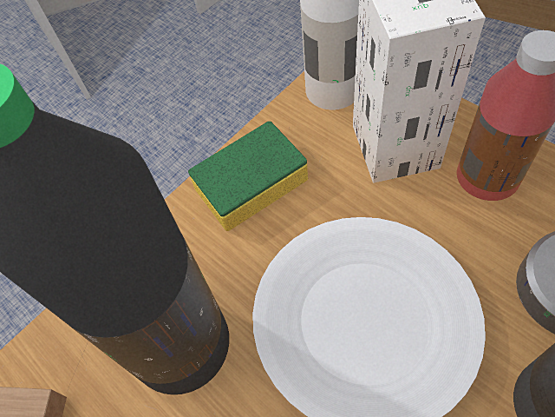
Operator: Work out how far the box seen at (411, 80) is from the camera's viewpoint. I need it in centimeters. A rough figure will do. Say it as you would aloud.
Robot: forty-one centimetres
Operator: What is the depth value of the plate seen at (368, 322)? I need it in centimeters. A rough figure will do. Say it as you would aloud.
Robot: forty-five centimetres
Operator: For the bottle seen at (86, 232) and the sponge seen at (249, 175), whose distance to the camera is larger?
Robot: the sponge
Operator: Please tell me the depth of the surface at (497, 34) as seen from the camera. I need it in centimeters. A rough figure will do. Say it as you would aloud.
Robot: one hundred forty-nine centimetres
